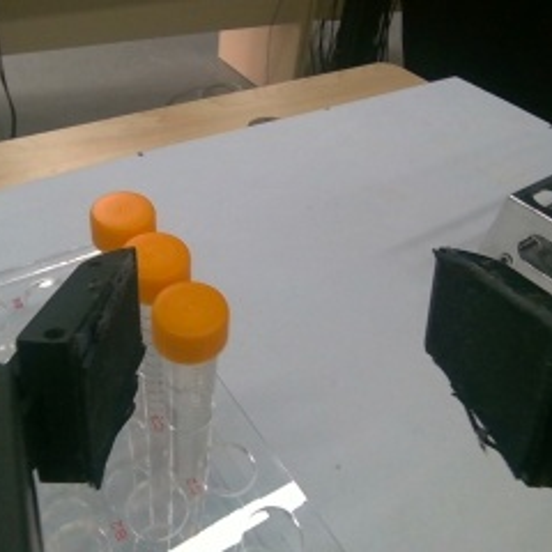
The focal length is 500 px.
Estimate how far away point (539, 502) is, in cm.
22.6
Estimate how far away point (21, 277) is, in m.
0.202
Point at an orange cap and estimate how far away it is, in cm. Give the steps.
Location: (189, 316)
Edge pixels: (190, 284), (190, 362)
Size in the image = 362 - 284 = 78 px
Real size ≈ 2.1 cm
Distance from the camera = focal length · real size / size in the image = 500 · 2.1 / 78 = 13.5 cm
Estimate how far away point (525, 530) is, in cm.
21.7
